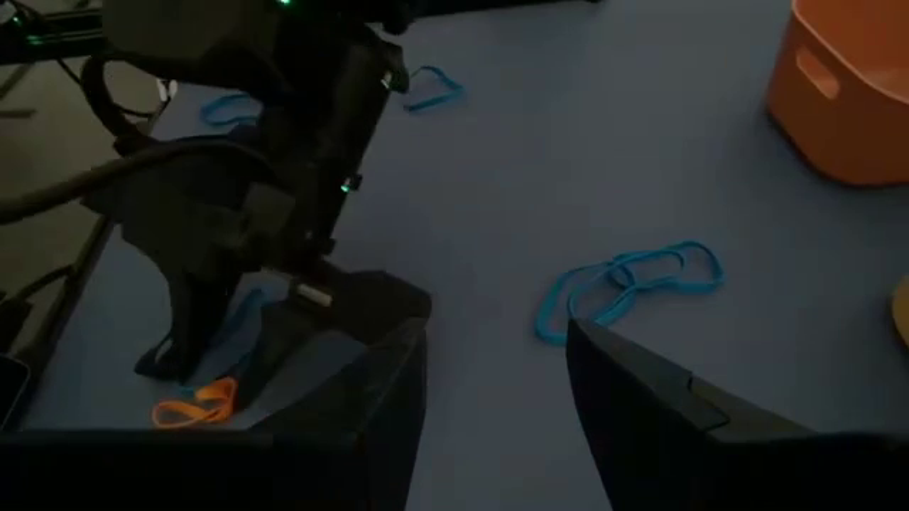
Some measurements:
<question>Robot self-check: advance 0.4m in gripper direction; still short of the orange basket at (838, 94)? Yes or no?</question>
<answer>no</answer>
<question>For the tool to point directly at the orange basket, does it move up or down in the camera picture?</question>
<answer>up</answer>
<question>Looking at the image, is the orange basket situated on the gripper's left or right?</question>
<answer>right</answer>
